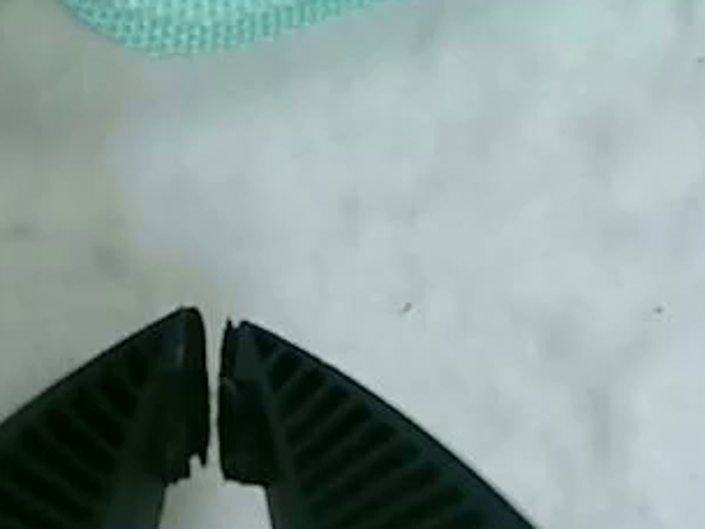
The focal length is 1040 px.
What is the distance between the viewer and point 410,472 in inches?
4.12

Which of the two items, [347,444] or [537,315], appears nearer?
[347,444]

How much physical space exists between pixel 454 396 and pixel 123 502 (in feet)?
0.181

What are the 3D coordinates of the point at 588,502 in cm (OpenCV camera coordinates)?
(3.1, 3.1, 14.3)

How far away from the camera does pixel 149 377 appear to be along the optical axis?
0.120 meters

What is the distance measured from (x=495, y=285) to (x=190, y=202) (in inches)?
1.70

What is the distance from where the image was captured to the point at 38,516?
3.81 inches

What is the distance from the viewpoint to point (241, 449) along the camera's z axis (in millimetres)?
124

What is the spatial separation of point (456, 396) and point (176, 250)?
4.3 centimetres

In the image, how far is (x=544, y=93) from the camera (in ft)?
0.477

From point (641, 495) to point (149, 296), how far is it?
0.232 ft

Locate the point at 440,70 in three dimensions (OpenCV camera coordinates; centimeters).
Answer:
(1.2, -2.7, 14.4)

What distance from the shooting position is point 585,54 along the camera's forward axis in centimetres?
14.6

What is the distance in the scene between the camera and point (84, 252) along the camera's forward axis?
0.457ft

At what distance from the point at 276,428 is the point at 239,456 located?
0.049 ft

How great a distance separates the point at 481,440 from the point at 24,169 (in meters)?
0.072

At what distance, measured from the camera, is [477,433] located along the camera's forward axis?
143 mm

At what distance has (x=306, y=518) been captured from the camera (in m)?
0.098

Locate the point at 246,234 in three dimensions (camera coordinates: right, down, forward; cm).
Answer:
(-1.5, -0.4, 14.1)
